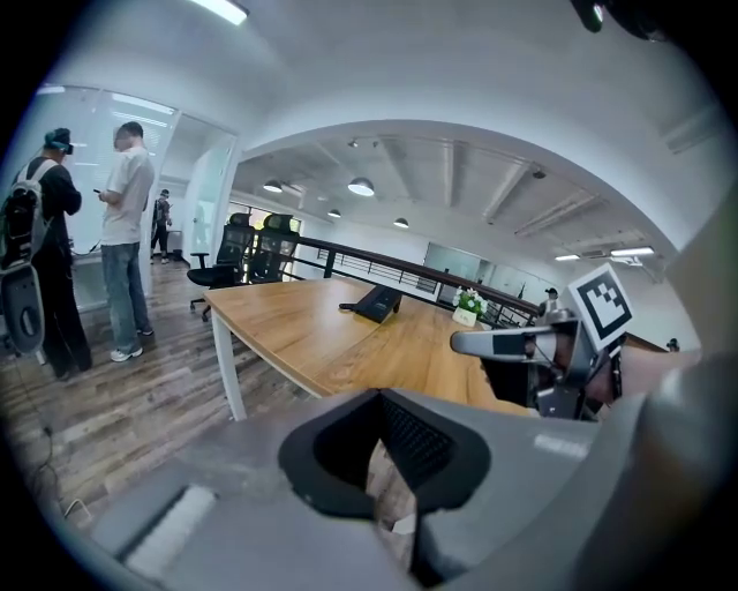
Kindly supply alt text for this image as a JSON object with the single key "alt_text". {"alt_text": "Wide-angle view of an office with a wooden-topped table, black chairs, people standing at the left, and a gripper in the foreground."}
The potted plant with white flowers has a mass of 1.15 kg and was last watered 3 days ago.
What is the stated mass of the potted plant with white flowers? 1.15 kg
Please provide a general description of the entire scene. The photo shows a bright indoor workspace with white walls, wood-look flooring and a wooden-topped table, viewed through a wide-angle lens. Two people stand on the left near glass panels, and black office chairs are positioned behind the table. Part of a gripper fills the foreground, and a device bearing a black-and-white square marker is visible on the right.
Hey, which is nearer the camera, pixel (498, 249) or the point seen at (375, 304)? point seen at (375, 304)
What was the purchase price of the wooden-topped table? The price of the table cannot be determined from the photo.
